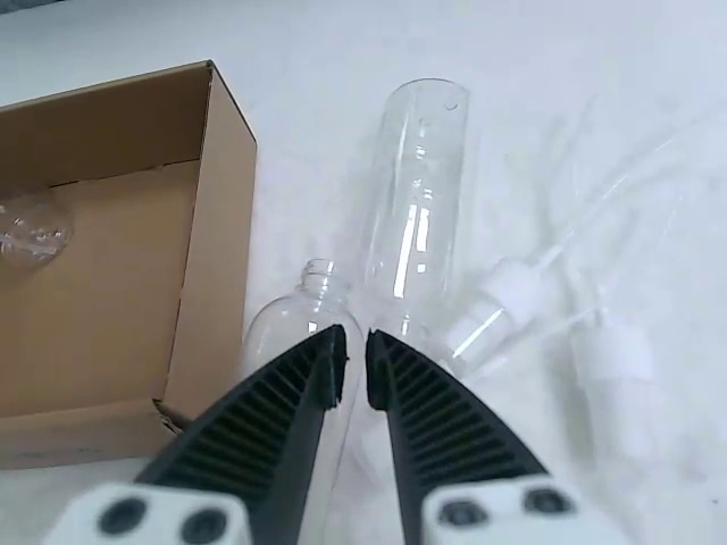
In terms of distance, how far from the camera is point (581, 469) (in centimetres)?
17.1

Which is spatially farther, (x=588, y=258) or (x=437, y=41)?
(x=437, y=41)

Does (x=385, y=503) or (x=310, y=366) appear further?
(x=385, y=503)

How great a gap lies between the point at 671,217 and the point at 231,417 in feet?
0.654

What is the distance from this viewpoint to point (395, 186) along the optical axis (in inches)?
9.74

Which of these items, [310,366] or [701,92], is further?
[701,92]

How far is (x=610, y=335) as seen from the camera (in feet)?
0.627

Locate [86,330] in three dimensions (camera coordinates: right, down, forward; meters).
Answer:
(-0.133, 0.027, 0.239)

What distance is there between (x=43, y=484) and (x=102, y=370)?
0.160 feet

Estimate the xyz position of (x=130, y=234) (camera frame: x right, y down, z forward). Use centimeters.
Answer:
(-12.5, -2.0, 26.5)

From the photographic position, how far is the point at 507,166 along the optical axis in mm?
246

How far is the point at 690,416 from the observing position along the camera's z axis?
175 millimetres

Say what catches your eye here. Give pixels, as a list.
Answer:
- long bottle (415, 217)

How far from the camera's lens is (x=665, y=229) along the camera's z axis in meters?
0.213

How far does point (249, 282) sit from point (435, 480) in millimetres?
166

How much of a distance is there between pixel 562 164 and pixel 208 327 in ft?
0.569

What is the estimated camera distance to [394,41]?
0.311 m

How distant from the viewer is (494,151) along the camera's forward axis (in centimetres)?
25.2
